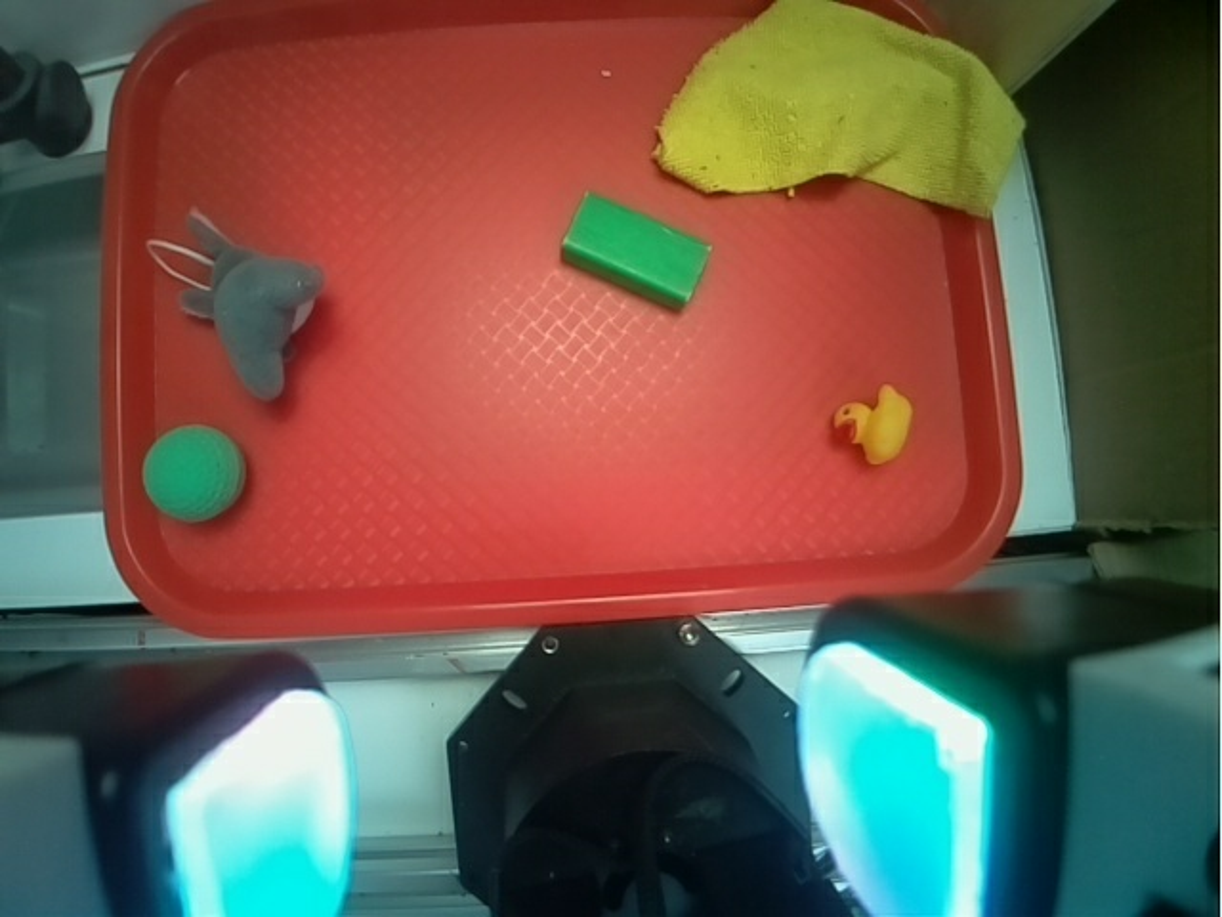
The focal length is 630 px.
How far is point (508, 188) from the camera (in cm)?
28.6
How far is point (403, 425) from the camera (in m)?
0.279
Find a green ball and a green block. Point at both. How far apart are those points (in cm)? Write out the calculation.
Green ball: pixel (195, 472), depth ≈ 25.1 cm
Green block: pixel (636, 249), depth ≈ 27.3 cm
Gap across the image ≈ 20.6 cm
Depth gap = 27.3 − 25.1 = 2.2 cm
Straight-line distance = √(gap across the image² + depth gap²) = √(20.6² + 2.2²) = 20.7 cm
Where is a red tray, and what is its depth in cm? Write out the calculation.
Location: (573, 593)
Edge pixels: (104, 319), (1003, 319)
Apparent span = 1003 − 104 = 899 px
Physical span ≈ 40.4 cm
Distance = focal length × physical span / apparent span = 630 × 40.4 / 899 = 28.3 cm
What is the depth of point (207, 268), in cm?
27.8
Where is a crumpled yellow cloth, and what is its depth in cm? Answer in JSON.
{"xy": [842, 106], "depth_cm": 27.1}
